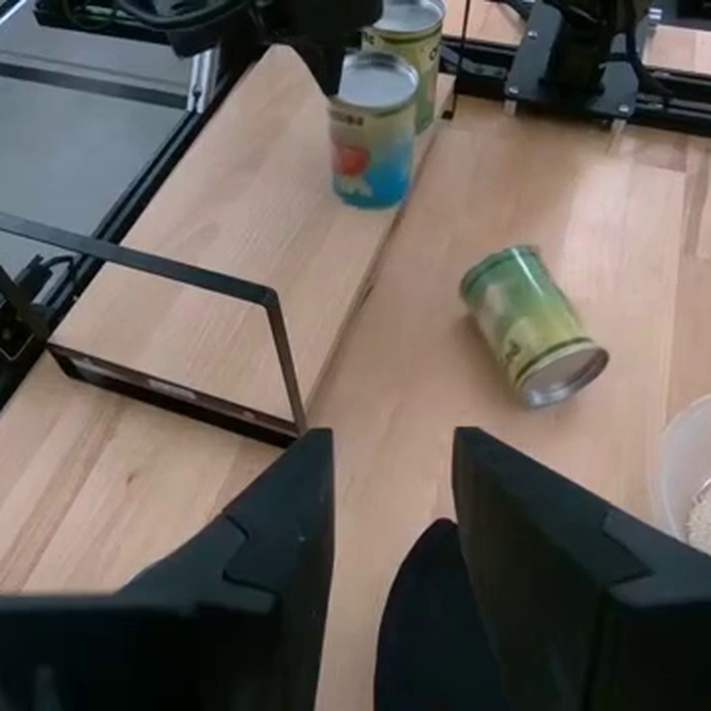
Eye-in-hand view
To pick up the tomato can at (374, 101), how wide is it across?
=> 0.063 metres.
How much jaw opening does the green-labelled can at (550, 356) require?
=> 0.060 metres.
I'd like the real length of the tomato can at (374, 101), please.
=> 0.113 metres.
